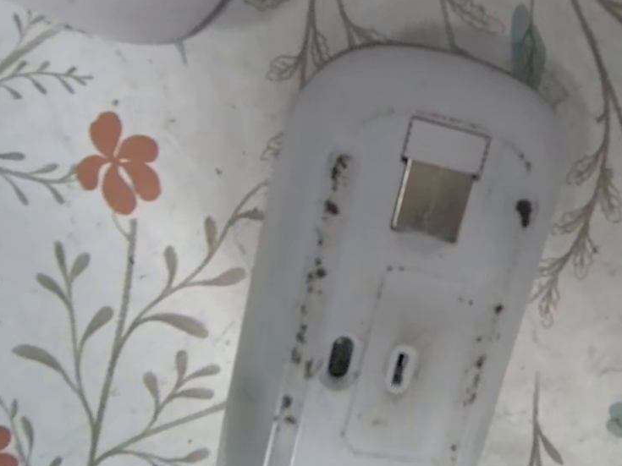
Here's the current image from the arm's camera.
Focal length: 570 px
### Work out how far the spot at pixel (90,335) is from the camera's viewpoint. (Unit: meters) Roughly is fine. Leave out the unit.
0.15

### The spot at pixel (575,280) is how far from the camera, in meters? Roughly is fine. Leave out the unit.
0.12

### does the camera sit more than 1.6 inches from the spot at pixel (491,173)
yep

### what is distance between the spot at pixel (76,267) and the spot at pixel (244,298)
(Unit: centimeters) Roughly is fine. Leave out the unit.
4

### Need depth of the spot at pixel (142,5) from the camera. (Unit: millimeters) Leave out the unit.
98

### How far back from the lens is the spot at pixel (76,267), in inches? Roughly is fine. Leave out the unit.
6

